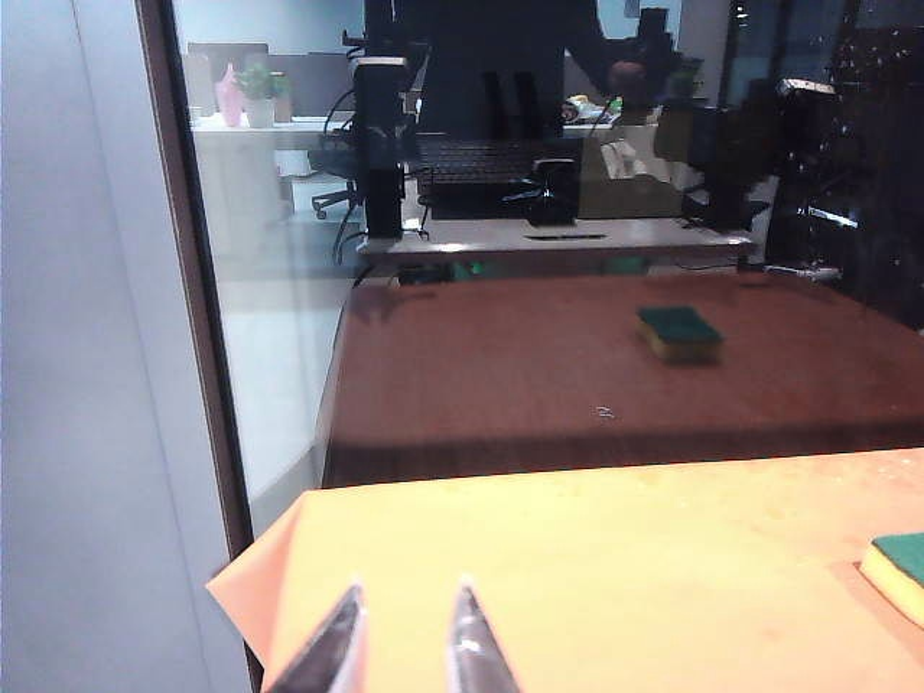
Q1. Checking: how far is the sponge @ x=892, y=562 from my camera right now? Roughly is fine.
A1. 390 mm

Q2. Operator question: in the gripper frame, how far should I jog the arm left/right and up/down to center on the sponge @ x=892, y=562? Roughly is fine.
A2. Right by 256 mm / down by 221 mm

